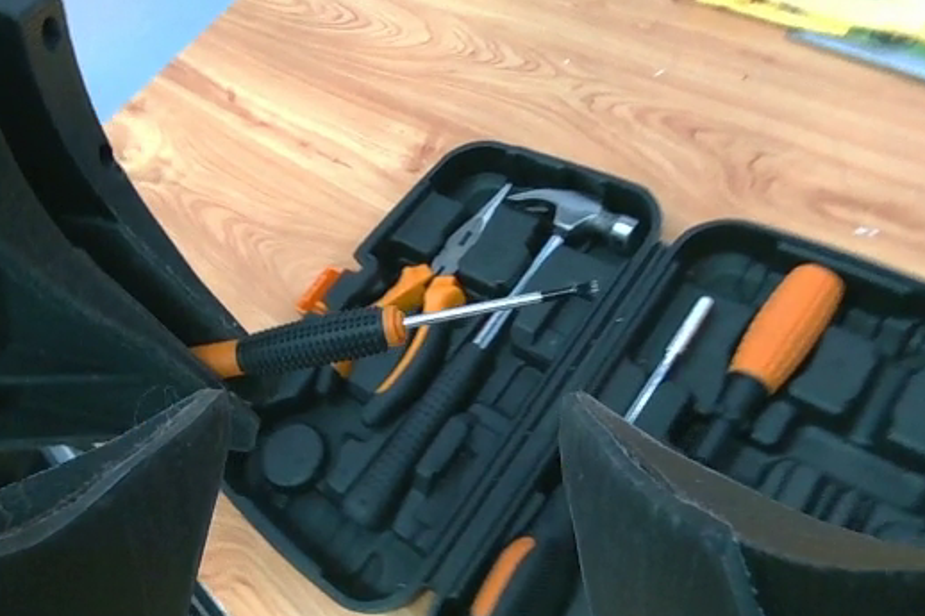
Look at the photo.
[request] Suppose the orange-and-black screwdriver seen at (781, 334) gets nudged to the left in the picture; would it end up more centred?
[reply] Yes.
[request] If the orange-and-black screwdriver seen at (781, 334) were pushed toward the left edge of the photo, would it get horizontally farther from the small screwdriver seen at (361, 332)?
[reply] No.
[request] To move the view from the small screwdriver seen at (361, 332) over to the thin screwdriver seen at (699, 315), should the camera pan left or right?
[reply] Right.
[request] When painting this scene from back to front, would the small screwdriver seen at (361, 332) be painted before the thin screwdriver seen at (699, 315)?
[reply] No.
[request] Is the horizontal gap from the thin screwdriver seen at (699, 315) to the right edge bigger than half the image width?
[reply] No.
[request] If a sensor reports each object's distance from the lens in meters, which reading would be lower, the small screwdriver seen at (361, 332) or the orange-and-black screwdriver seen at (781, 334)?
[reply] The small screwdriver.
